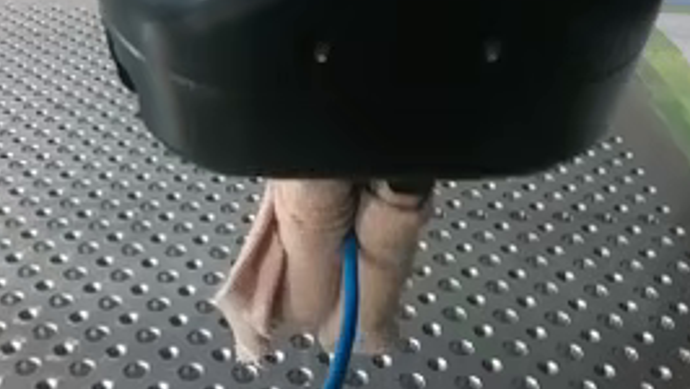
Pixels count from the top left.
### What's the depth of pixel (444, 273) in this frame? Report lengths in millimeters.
350 mm

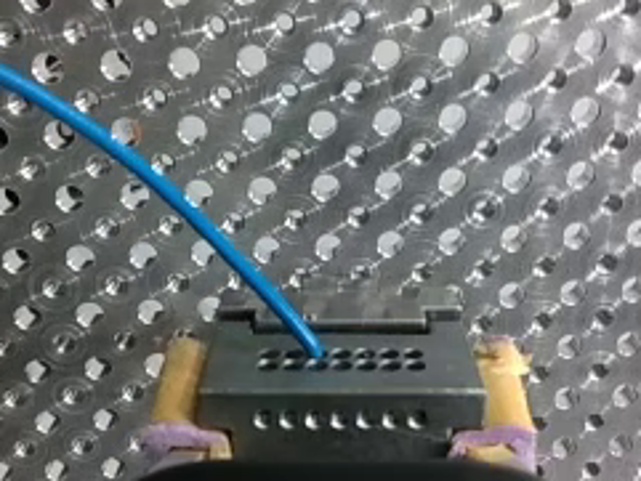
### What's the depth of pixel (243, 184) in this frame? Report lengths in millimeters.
252 mm

